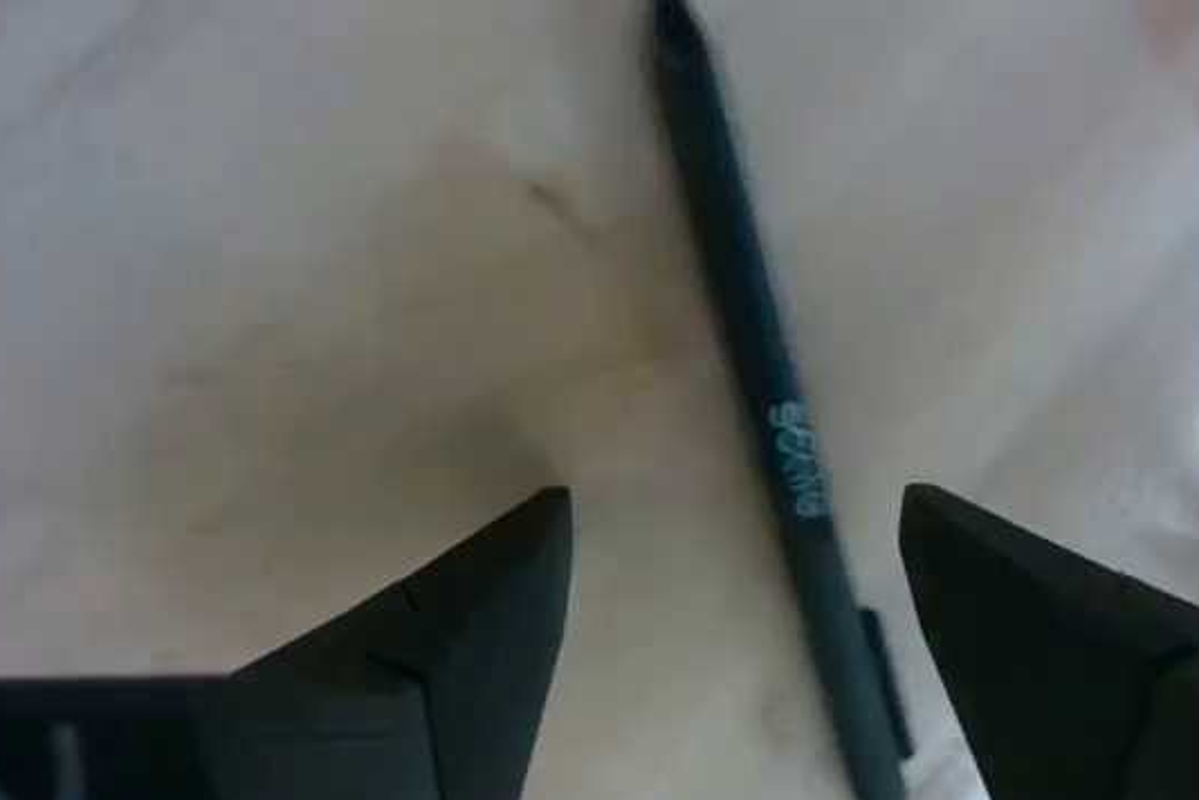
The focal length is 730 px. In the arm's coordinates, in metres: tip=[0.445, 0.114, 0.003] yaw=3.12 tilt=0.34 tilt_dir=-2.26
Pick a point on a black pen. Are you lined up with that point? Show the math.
Black pen: pixel (771, 405)
Going straight down, the gripper lands at: (728, 507)
Gap right in the image ~ 0.005 m
Gap up in the image ~ 0.017 m
Image right, in the arm's axes = (cos(yaw), sin(yaw)) = (cos(3.12), sin(3.12)) = (-1.000, 0.022)
Image up, in the arm's axes = (-sin(yaw), cos(yaw)) = (-0.022, -1.000)
Move = gap right * image right + gap up * image up = 0.005 * (-1.000, 0.022) + 0.017 * (-0.022, -1.000) = (-0.005, -0.017) m
New position = tip + move = (0.445, 0.114) + (-0.005, -0.017) = (0.440, 0.097) m
Length of the move = sqrt((-0.005)**2 + (-0.017)**2) = 0.018 m
Lined up (within 0.02 m)? 0.018 < 0.02, so yes
